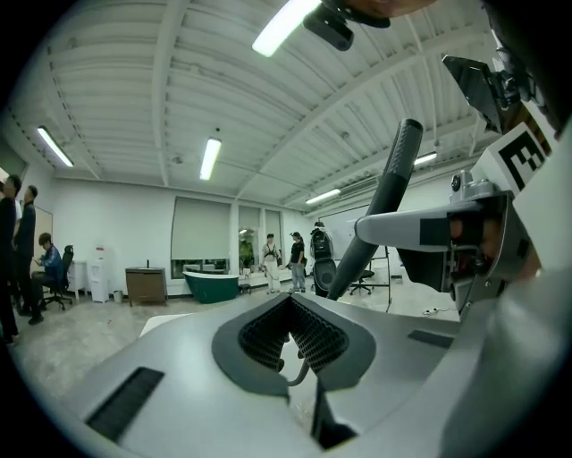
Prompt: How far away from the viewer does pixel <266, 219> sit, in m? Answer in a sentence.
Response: Seen from the camera, pixel <266, 219> lies at a depth of 4.529 m.

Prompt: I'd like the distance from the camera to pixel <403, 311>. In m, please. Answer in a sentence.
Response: Pixel <403, 311> appears at a camera distance of 1.474 m.

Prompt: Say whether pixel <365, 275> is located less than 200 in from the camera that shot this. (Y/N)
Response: Y

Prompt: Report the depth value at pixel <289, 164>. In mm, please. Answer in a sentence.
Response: Pixel <289, 164> is at a depth of 2707 mm.

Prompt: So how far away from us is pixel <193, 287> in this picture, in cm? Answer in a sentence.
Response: The estimated depth of pixel <193, 287> from the camera is 230.7 cm.

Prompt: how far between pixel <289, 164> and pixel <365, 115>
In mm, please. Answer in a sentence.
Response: Pixel <289, 164> and pixel <365, 115> are 1678 mm apart.

